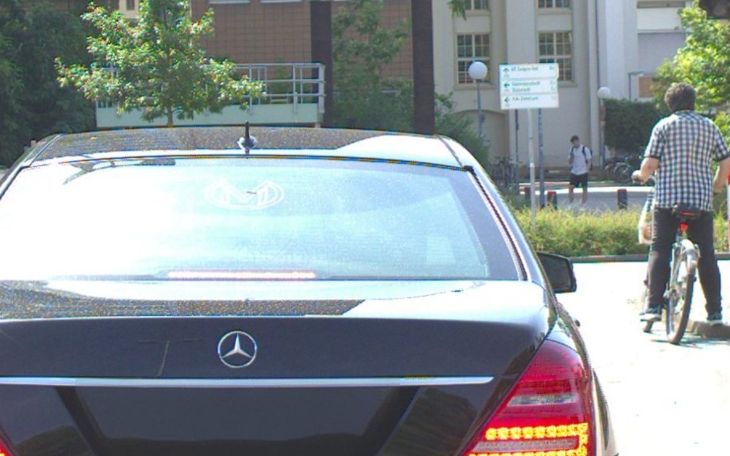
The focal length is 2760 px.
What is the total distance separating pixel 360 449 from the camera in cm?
602

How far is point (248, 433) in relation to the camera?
6.04m

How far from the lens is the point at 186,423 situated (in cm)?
604

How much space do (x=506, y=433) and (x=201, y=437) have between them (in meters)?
0.67

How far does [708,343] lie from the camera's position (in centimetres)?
2013

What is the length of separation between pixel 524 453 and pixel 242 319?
69cm

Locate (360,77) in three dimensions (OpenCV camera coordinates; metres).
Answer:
(-0.13, -3.83, 70.96)

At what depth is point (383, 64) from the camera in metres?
70.9

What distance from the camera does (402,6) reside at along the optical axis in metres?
74.1

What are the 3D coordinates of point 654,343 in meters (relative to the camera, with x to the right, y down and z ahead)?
(2.10, 0.83, 20.14)

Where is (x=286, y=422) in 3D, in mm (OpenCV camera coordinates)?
(-171, 423, 6044)

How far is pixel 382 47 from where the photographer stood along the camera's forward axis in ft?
242

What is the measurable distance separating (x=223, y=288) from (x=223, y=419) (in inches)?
18.7

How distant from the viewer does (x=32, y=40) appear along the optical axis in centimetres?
6132

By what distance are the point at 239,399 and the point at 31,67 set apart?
5597cm

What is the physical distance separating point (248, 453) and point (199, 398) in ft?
0.53

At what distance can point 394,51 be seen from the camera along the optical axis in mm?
75176
